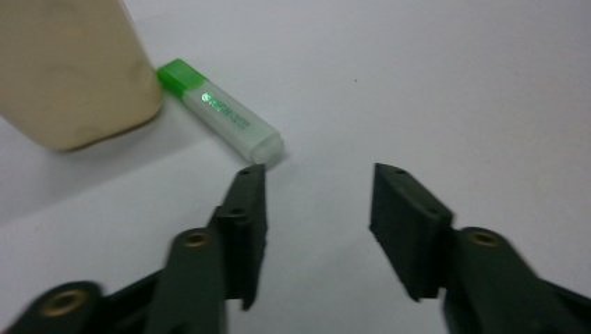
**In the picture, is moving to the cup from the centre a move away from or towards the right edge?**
Away from.

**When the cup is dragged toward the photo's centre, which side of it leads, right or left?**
Right.

